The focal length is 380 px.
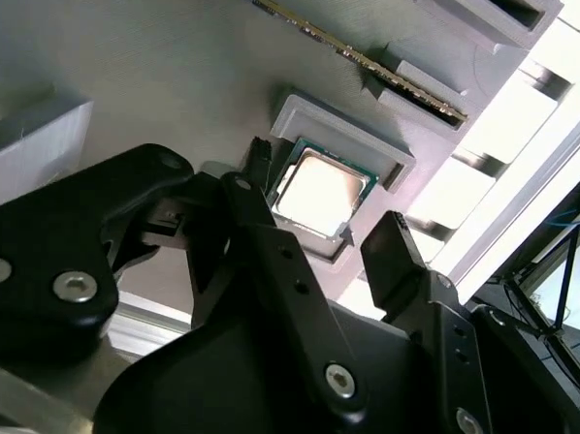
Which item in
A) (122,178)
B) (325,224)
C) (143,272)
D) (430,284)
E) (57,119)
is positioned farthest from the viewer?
(143,272)

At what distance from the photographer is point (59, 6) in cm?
13.6

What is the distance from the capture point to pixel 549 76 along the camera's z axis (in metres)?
0.155

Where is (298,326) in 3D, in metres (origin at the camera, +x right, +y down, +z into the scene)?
(0.002, 0.021, 0.072)

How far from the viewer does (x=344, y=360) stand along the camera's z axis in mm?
69

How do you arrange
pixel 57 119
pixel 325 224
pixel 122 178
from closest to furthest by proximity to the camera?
pixel 122 178 → pixel 57 119 → pixel 325 224

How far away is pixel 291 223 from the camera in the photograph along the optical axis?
17.0cm

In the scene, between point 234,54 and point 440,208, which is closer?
point 234,54

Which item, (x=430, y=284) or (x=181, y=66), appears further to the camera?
(x=181, y=66)

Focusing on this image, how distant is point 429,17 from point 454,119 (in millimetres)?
39

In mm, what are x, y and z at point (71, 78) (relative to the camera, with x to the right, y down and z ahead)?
(-85, -54, 149)

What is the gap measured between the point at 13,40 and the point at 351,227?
154 millimetres

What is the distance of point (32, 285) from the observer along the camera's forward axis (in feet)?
0.201

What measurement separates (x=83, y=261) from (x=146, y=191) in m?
0.028

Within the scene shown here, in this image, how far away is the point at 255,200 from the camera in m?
0.115

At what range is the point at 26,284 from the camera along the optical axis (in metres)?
0.061

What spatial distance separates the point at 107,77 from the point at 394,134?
0.381 ft

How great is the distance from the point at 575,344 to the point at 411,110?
5.908ft

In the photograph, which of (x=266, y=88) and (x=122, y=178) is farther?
(x=266, y=88)

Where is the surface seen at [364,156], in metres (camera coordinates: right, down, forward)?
(0.030, -0.024, 0.154)

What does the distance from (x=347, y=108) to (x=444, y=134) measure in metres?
0.039

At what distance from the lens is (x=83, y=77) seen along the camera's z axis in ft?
0.487

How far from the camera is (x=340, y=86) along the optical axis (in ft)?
0.492
